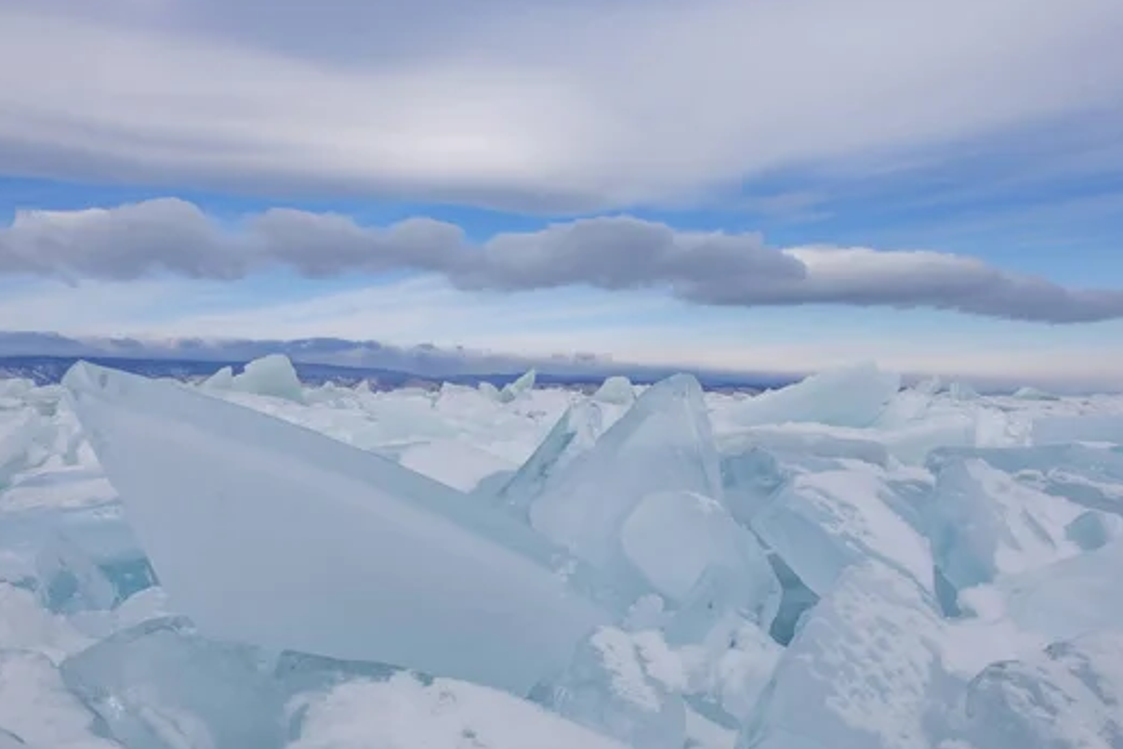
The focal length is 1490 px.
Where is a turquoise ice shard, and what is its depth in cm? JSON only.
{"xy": [325, 542], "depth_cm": 338.9}
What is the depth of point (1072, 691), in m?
3.142
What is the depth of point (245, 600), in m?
3.329
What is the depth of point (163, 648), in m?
3.257
